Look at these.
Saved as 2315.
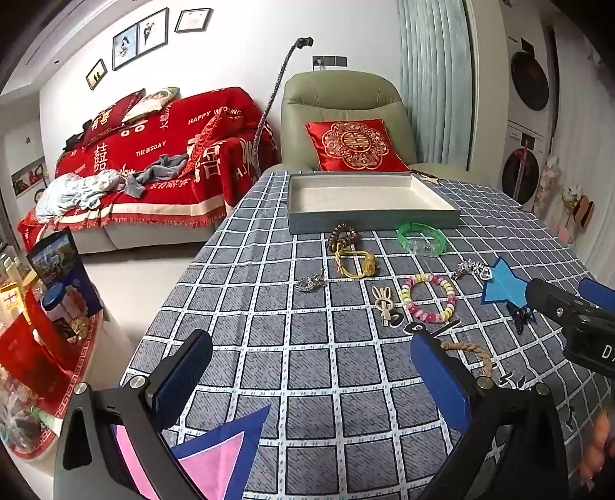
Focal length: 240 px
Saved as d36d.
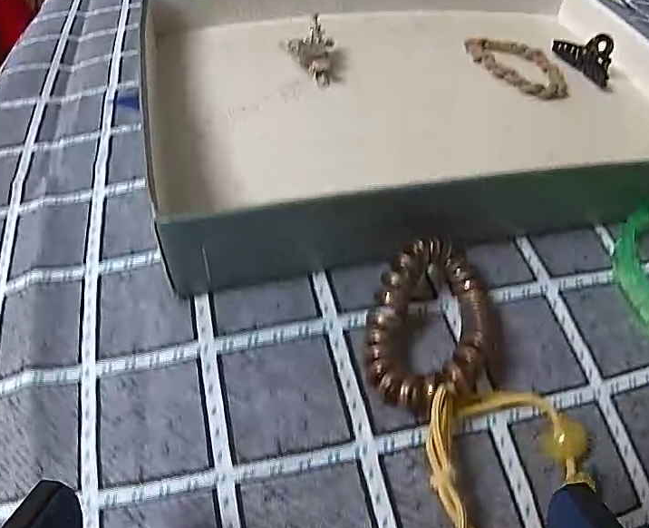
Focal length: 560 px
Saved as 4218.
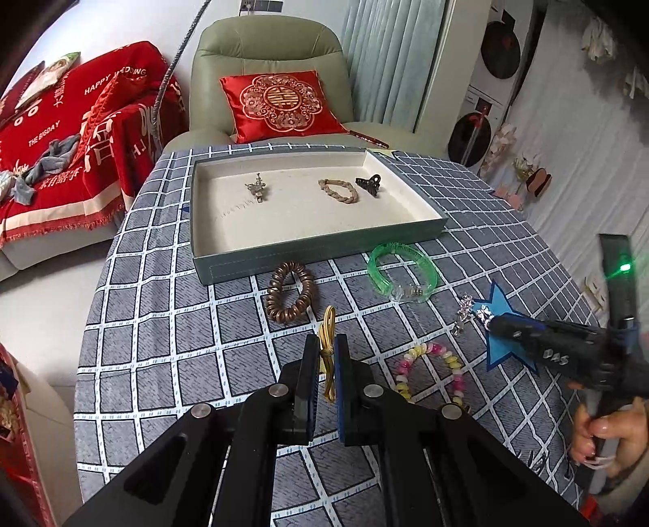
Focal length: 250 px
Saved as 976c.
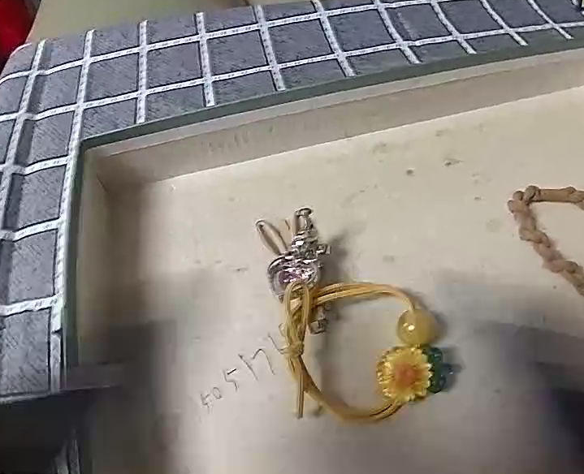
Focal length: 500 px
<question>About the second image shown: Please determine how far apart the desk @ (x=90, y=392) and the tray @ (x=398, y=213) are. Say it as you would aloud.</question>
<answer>Eleven centimetres</answer>
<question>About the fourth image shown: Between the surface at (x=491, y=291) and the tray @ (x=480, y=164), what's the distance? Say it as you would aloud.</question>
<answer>Seven centimetres</answer>
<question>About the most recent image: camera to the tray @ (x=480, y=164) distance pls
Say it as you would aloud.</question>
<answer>Twenty-two centimetres</answer>
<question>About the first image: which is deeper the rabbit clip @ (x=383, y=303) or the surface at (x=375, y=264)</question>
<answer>The surface at (x=375, y=264)</answer>
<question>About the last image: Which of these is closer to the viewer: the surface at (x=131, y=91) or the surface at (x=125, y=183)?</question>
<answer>The surface at (x=125, y=183)</answer>
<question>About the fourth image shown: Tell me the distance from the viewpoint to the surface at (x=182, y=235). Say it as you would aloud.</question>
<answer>Twenty-one centimetres</answer>
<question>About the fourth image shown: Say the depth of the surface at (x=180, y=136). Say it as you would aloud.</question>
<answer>Twenty-one centimetres</answer>
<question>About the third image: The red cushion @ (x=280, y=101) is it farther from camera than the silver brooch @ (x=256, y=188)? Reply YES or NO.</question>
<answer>YES</answer>
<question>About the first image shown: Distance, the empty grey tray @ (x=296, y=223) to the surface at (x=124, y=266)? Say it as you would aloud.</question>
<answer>One hundred fifty-two centimetres</answer>
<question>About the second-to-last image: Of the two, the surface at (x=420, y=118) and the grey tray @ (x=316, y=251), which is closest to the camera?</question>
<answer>The grey tray @ (x=316, y=251)</answer>
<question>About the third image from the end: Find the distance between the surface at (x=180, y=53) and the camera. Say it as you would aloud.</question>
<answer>Twenty-nine centimetres</answer>
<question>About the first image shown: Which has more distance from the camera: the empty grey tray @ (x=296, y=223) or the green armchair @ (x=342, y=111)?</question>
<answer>The green armchair</answer>
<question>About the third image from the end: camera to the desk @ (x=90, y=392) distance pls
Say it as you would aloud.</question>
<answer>Sixteen centimetres</answer>
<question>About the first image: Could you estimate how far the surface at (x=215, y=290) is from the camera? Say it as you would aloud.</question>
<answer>Twenty-six centimetres</answer>
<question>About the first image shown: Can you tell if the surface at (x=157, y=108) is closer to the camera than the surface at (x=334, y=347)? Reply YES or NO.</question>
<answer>NO</answer>
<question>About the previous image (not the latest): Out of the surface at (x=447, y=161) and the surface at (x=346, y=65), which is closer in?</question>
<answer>The surface at (x=447, y=161)</answer>
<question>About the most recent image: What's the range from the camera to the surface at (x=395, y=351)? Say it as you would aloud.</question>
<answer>Sixteen centimetres</answer>
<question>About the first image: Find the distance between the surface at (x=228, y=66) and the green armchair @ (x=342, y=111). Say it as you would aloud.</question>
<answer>One hundred five centimetres</answer>
